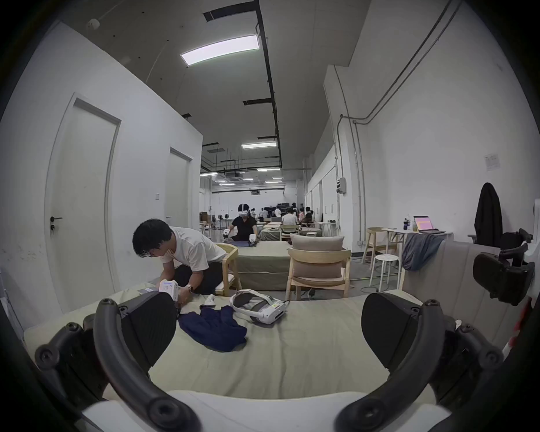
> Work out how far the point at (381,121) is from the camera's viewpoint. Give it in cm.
257cm
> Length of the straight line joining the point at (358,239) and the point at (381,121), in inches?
104in
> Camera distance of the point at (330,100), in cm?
389cm
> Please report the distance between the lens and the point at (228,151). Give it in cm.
906cm
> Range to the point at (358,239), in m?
3.30m
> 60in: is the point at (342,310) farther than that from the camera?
no
